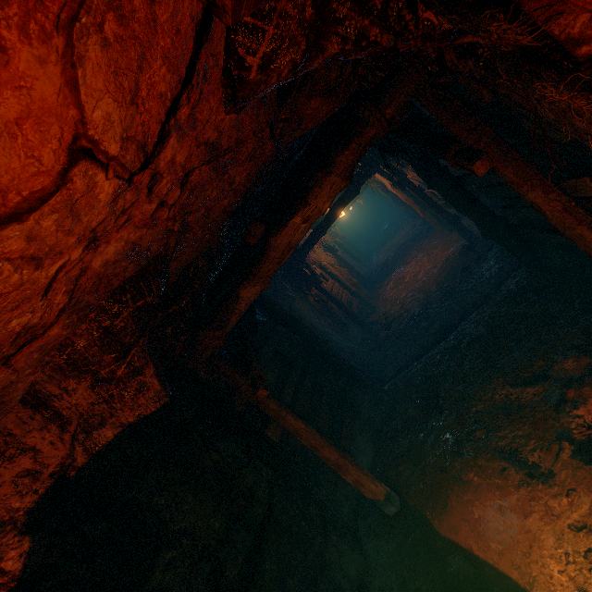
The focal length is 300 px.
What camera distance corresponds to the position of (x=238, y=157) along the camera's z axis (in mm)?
2641

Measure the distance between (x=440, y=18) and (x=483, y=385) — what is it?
479 cm

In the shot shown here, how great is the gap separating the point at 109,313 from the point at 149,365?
835mm

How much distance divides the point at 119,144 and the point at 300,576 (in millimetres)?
4977

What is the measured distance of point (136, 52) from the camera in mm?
1202

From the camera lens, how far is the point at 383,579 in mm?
3959

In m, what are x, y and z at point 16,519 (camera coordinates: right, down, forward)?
(-2.16, 1.73, 2.29)

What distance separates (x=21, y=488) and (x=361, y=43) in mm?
4169

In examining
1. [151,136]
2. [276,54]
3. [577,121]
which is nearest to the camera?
[151,136]

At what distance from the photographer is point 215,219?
3301 millimetres

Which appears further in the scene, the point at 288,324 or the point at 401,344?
the point at 401,344

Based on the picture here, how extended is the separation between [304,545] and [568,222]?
4.88 m

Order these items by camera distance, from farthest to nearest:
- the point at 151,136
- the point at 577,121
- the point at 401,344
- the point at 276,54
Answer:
1. the point at 401,344
2. the point at 577,121
3. the point at 276,54
4. the point at 151,136

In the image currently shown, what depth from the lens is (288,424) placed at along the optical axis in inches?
176

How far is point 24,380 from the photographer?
2.33 meters

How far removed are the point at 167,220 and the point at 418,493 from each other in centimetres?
495

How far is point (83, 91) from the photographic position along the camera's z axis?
43.3 inches

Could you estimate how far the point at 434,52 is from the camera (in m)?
2.45

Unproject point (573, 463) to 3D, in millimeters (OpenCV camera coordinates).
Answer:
(2843, 1723, 3037)

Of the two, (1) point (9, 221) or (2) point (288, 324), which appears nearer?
(1) point (9, 221)

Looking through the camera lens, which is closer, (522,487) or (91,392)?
(91,392)

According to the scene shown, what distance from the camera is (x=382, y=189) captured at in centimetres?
1372

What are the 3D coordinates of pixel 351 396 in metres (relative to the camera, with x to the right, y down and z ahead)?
(1.19, 2.17, 6.41)
